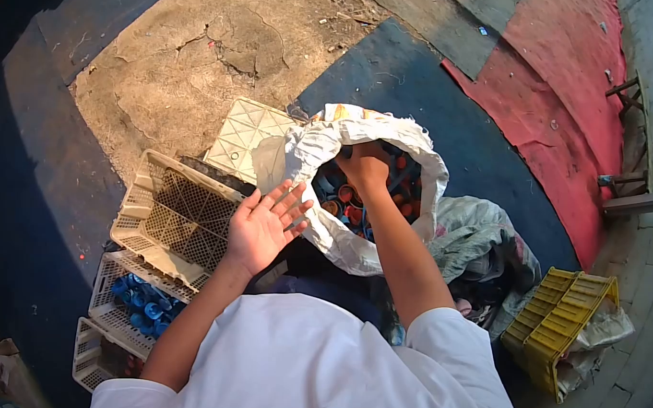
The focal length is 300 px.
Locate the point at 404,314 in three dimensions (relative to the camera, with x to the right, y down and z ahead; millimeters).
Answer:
(119, 158, 398)

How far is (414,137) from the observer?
0.589m

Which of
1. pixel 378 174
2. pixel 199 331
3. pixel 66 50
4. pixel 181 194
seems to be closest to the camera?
pixel 199 331

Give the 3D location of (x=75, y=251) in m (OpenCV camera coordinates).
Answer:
(-1.614, 0.349, 1.395)

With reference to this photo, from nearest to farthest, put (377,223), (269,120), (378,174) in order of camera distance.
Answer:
1. (377,223)
2. (378,174)
3. (269,120)

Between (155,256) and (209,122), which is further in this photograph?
(209,122)

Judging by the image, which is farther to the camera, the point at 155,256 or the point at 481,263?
the point at 155,256

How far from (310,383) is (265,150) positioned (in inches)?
18.96

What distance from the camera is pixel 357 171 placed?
0.594 m

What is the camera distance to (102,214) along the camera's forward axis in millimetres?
1421

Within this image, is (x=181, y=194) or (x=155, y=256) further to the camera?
(x=181, y=194)

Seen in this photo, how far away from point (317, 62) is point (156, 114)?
0.986m

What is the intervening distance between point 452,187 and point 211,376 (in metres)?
1.567

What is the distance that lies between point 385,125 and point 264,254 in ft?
1.139

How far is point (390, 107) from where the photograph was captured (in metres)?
1.576

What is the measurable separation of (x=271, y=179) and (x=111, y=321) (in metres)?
0.863

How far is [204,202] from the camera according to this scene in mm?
1008

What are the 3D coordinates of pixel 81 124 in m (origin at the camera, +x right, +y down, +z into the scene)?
(-1.573, -0.521, 1.373)

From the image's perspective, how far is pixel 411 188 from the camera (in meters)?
0.711

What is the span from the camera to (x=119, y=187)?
54.28 inches

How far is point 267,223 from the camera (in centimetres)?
49.0

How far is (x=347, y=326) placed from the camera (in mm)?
383

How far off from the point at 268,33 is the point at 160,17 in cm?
77.7
